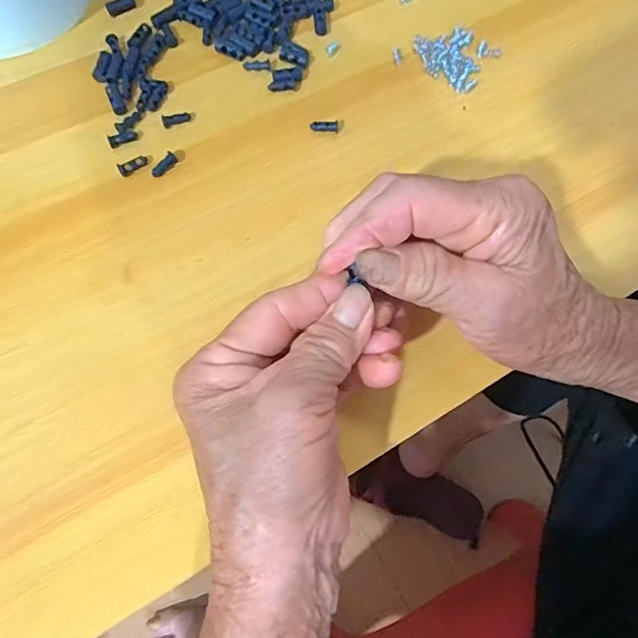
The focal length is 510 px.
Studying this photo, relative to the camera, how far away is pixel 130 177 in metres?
0.280

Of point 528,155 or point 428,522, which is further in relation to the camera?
point 428,522

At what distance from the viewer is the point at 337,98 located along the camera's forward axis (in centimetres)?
30.8

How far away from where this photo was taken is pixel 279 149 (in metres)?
0.294

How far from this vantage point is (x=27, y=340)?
0.251 meters

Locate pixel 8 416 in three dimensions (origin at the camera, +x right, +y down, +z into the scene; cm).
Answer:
(-14.5, 4.6, 23.7)

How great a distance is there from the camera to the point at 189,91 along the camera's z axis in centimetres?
30.4

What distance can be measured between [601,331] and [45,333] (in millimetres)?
254

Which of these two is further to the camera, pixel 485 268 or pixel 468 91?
pixel 468 91

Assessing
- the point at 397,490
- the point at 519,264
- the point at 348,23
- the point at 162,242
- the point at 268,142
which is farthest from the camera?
the point at 397,490

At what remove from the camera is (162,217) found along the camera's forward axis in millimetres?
274

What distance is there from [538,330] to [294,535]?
0.118 metres

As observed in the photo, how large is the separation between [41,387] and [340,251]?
0.160 meters

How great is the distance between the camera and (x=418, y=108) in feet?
1.025

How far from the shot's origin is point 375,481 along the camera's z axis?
666mm

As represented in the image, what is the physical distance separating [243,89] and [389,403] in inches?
8.10

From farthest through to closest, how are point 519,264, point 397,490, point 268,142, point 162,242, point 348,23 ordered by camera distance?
point 397,490 > point 348,23 > point 268,142 > point 162,242 > point 519,264

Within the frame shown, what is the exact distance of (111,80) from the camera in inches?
11.78

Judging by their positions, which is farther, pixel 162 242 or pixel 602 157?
pixel 602 157

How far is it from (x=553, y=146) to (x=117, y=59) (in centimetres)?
26.7

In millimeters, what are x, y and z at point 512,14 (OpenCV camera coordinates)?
(128, -201, 335)

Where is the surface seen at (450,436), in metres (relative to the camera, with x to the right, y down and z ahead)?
(0.173, 0.155, 0.668)

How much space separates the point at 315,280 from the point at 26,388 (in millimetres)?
152
